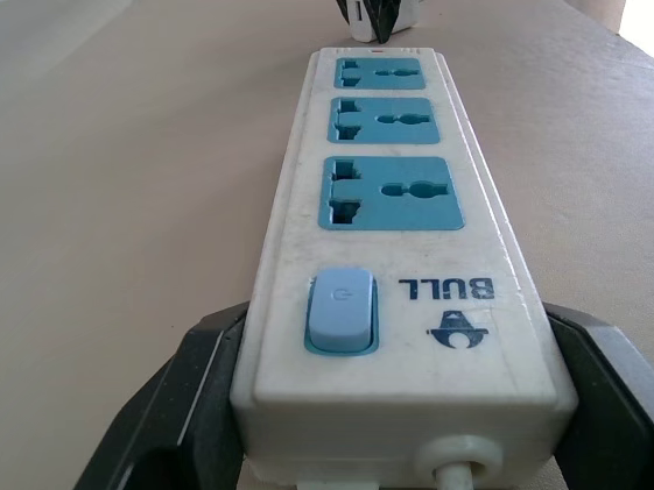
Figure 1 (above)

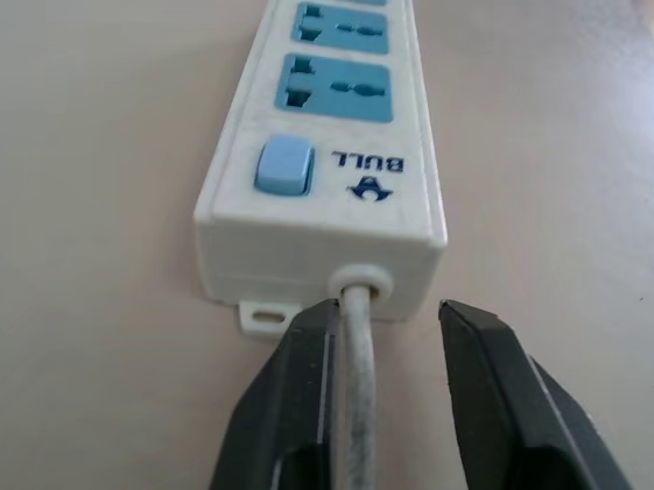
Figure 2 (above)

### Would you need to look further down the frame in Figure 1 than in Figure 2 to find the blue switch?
yes

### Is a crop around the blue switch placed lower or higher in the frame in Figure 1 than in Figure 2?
lower

